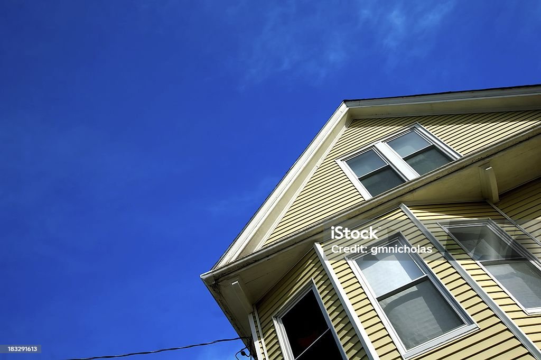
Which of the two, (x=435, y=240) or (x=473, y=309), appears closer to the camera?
(x=473, y=309)

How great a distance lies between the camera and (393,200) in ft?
24.7

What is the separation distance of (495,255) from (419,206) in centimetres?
150

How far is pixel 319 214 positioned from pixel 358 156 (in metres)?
2.38

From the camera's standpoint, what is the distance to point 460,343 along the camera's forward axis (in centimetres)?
502

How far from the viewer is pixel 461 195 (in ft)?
24.7

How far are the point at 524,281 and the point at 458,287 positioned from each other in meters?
1.01

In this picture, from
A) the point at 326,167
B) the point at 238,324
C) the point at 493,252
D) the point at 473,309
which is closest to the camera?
the point at 473,309

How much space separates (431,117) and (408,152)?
62.7 inches

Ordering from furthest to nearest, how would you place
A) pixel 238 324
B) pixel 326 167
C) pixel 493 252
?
pixel 326 167, pixel 238 324, pixel 493 252

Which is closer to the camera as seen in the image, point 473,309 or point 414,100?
point 473,309

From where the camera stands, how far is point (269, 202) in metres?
9.36

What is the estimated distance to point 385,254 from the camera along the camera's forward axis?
6.89 m

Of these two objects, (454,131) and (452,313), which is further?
(454,131)

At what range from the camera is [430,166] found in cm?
870

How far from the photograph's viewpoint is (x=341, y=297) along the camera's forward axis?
6.32 meters

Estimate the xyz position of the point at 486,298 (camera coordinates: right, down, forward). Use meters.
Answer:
(2.83, 1.55, 5.32)

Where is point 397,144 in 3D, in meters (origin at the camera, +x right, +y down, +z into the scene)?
(3.12, -0.88, 9.98)

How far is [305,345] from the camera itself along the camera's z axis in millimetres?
6652

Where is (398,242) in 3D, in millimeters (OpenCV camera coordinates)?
(2180, 1065, 6945)

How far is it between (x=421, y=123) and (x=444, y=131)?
2.94 ft

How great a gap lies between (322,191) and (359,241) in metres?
2.22

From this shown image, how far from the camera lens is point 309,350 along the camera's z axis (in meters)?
6.52
